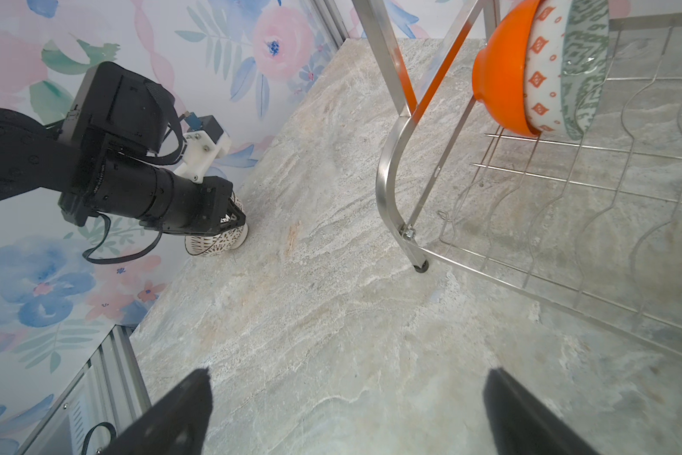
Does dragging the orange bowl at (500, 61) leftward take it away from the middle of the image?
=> no
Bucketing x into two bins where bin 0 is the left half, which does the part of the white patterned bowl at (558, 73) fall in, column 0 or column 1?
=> column 1
